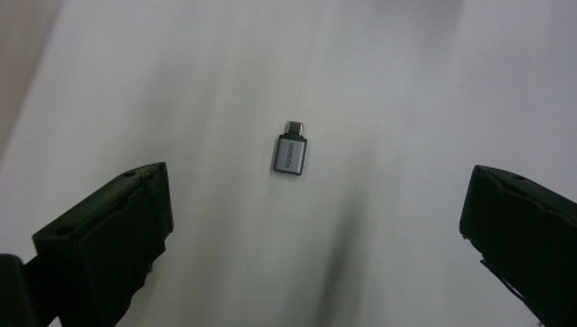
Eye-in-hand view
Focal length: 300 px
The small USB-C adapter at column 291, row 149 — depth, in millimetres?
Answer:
149 mm
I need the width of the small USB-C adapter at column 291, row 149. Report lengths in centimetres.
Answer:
1.4 cm
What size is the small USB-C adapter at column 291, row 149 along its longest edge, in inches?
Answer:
1.0 in
